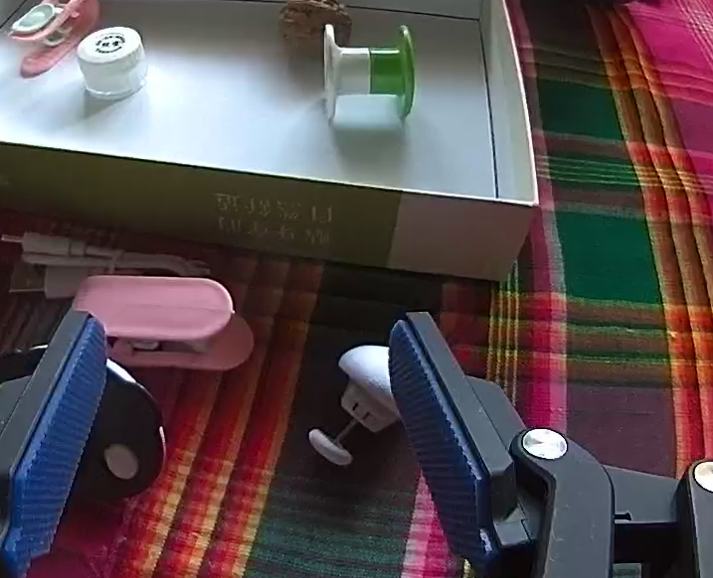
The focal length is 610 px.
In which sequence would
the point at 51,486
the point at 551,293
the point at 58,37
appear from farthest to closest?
the point at 58,37 > the point at 551,293 > the point at 51,486

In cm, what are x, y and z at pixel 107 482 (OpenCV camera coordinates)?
(-5.8, 5.0, 13.7)

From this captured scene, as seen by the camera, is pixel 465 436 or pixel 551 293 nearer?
pixel 465 436

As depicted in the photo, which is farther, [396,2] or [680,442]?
[396,2]

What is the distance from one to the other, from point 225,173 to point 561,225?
4.50 inches

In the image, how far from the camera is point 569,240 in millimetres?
198

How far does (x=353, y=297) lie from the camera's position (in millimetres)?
182

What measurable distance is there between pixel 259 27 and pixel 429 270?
0.14m

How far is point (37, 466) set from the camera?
0.248 ft

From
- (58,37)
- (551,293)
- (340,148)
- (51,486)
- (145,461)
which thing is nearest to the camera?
(51,486)

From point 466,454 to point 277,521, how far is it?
7.7cm

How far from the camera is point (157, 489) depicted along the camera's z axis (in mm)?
146

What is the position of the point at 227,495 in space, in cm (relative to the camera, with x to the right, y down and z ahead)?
(-3.0, 5.3, 14.8)

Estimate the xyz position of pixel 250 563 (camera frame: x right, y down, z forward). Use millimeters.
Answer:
(-23, 68, 138)

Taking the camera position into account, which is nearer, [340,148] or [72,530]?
[72,530]

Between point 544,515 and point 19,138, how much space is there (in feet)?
0.73

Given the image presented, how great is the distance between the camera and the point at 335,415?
0.532 feet

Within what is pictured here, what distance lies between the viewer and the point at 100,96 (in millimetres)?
220

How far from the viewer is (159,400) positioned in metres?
0.16

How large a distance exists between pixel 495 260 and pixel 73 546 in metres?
0.14

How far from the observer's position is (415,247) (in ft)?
0.57

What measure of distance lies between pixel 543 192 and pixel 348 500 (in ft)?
0.41

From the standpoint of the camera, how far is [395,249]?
0.18m
